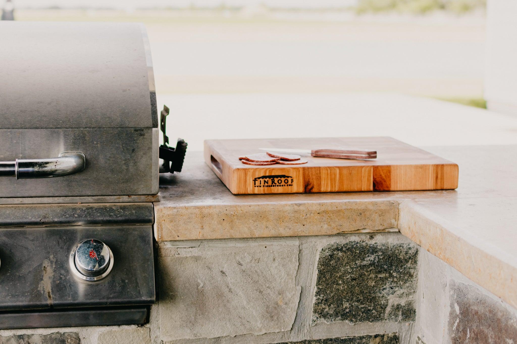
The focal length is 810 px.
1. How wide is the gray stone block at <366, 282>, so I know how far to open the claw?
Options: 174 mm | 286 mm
174 mm
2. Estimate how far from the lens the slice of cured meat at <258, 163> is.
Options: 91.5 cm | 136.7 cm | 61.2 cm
136.7 cm
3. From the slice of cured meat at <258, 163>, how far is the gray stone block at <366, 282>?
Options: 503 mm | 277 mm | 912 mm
277 mm
